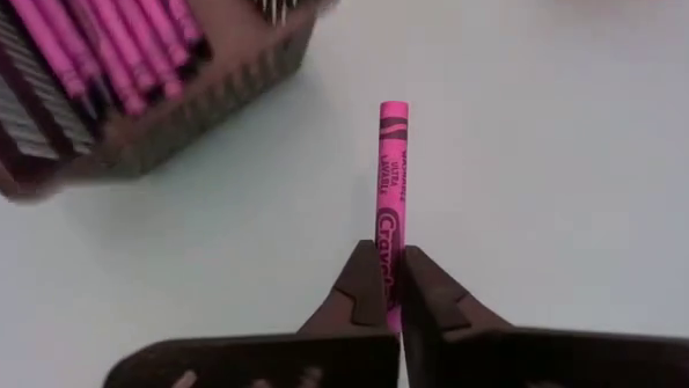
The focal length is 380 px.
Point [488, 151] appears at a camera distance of 16.1 centimetres.
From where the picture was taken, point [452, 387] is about 5.8 centimetres away.
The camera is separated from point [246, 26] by 16.6 centimetres.
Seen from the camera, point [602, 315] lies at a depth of 14.9 centimetres.
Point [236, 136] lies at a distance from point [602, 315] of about 17.0 centimetres.
